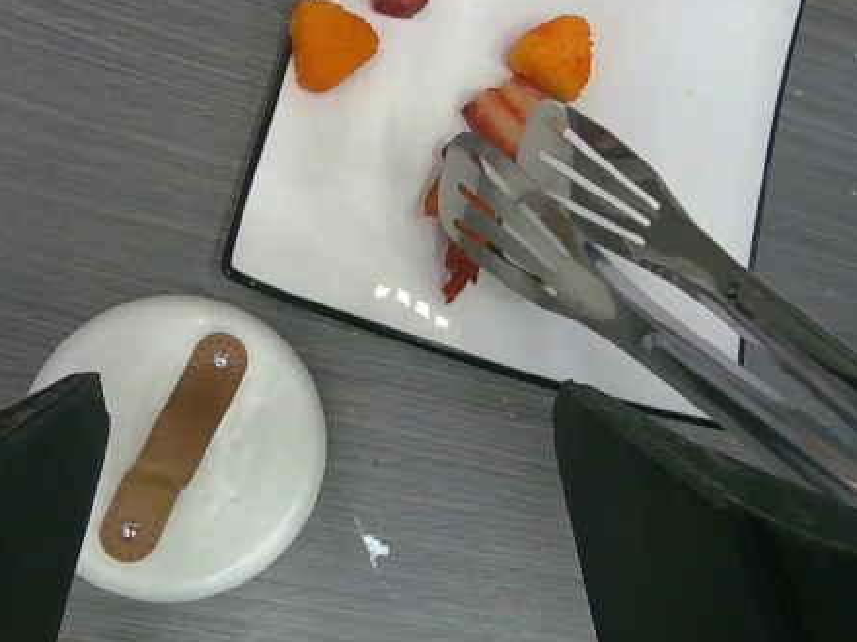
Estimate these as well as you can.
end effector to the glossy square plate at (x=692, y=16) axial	234 mm
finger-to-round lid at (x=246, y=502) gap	127 mm
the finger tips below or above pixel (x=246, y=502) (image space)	Above
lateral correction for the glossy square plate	Right
